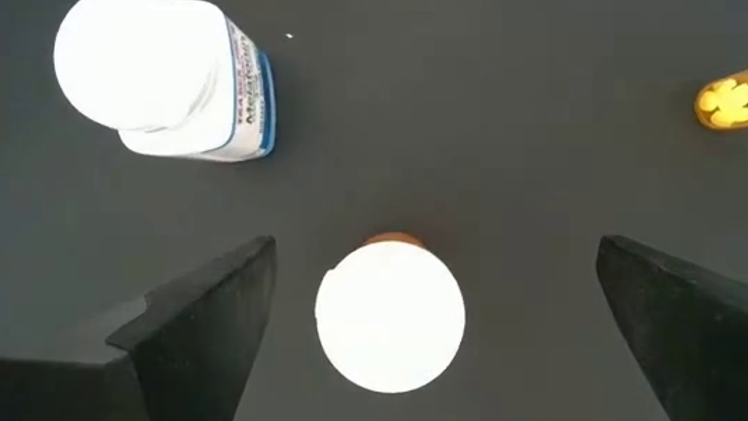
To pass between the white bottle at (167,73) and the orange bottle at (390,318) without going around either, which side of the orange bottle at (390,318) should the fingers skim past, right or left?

left

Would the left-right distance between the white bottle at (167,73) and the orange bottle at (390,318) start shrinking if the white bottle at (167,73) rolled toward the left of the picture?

no

